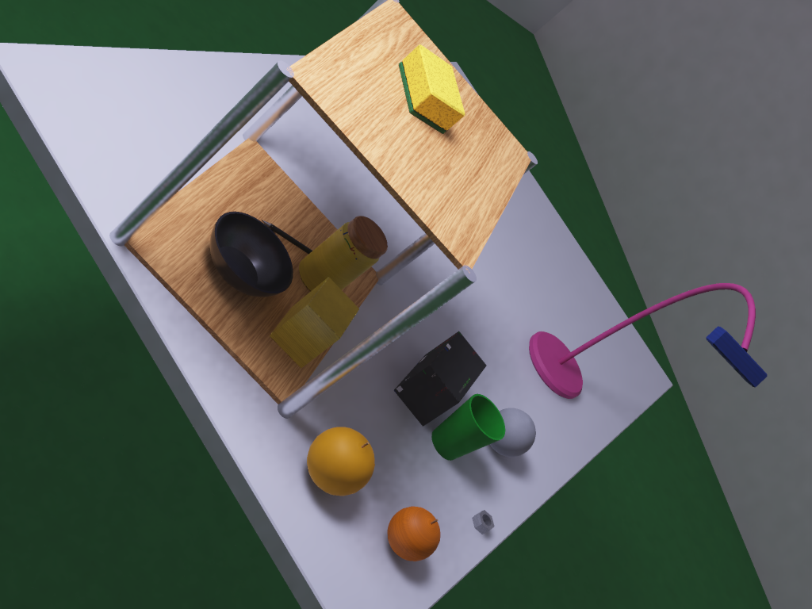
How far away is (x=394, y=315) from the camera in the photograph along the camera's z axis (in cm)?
148.7

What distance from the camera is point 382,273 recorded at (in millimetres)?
1489

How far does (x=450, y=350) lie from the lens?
1406mm

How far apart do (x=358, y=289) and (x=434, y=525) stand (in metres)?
0.385

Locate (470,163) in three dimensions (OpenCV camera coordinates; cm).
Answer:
(7.5, -16.4, 120.1)

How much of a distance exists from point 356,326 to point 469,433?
21.3cm

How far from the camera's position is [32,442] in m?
1.956

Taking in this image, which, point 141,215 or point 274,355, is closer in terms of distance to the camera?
point 141,215

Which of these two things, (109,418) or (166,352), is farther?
(109,418)

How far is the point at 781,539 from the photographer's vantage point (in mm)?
3932

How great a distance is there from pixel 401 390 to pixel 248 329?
0.826ft

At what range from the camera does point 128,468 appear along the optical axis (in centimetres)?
208.7

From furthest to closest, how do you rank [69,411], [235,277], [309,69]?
[69,411] > [235,277] > [309,69]

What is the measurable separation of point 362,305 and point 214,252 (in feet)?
0.956

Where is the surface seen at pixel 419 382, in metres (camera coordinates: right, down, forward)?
(0.017, 0.103, 1.364)

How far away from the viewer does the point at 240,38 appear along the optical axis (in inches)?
131.50

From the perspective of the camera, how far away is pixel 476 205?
3.774 ft

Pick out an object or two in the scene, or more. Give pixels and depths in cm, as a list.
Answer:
- bowl [250, 255]: 129.6 cm
- cup [465, 430]: 134.3 cm
